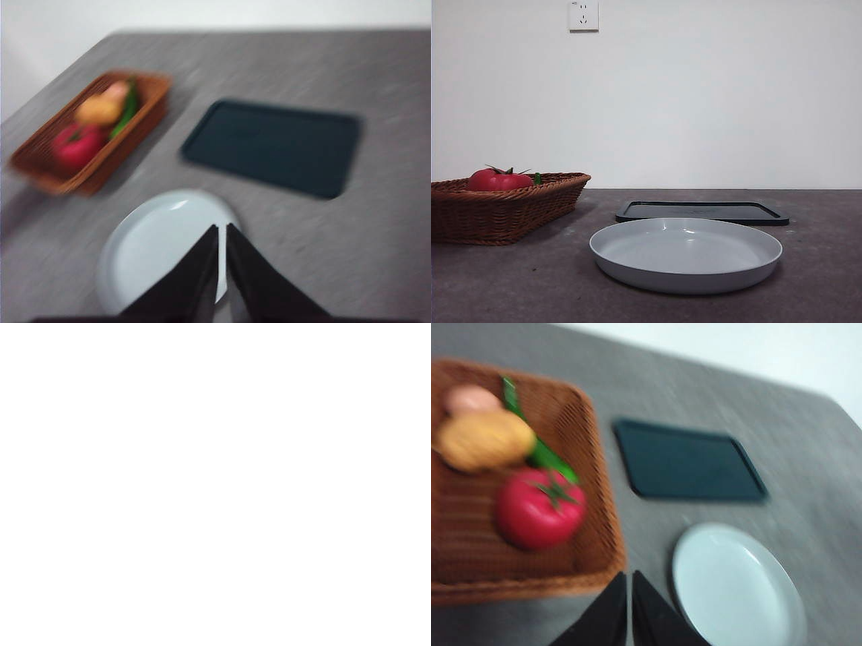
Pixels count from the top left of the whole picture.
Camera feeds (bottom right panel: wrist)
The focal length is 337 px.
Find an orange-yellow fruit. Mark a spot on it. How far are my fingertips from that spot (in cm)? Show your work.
Where the fingertips would meet: at (632, 581), depth ≈ 12.3 cm
Orange-yellow fruit: at (486, 440), depth ≈ 33.8 cm
Forward = object depth - fingertip depth = 33.8 - 12.3 = 21.5 cm
Right of the fingertips ≈ -14.3 cm
Down from the fingertips ≈ -8.9 cm
Total distance = sqrt(forward^2 + right^2 + down^2) = sqrt(21.5^2 + (-14.3)^2 + (-8.9)^2) = 27.3 cm
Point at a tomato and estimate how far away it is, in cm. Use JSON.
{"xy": [539, 509], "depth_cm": 29.7}
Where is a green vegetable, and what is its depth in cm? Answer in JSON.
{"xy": [539, 451], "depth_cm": 39.3}
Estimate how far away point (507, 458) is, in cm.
36.2
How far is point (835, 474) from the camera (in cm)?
76.0
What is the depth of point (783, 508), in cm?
59.4
